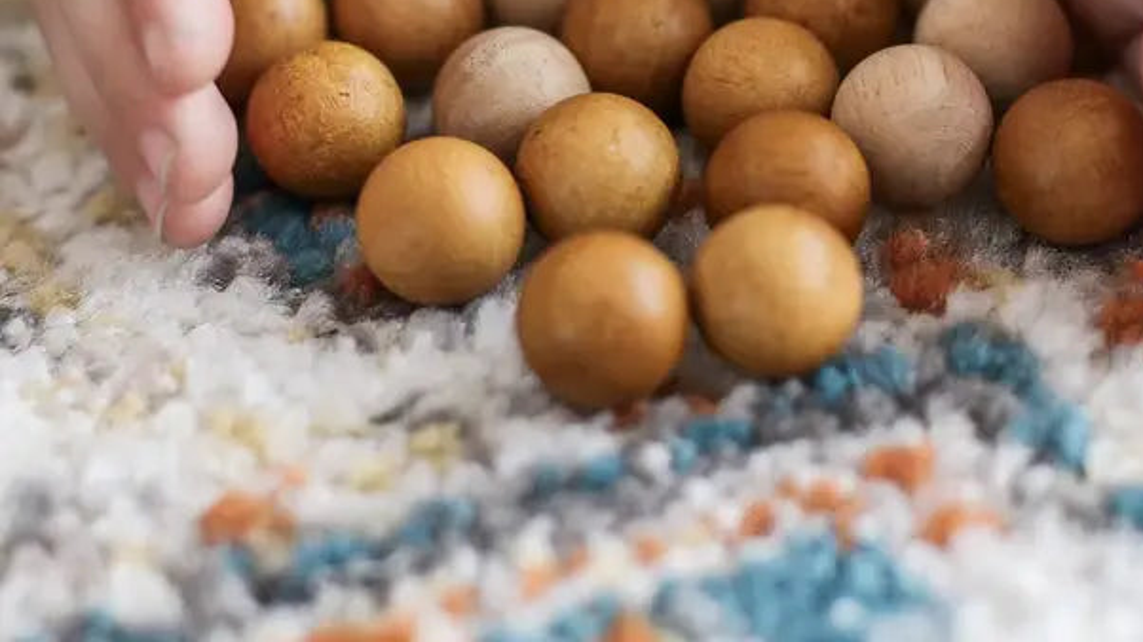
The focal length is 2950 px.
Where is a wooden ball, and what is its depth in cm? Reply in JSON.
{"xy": [777, 291], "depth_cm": 30.2}
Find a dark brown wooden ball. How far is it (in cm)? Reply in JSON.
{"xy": [602, 320], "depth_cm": 29.9}
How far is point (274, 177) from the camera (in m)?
0.337
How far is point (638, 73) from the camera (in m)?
0.345
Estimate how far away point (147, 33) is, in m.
0.317
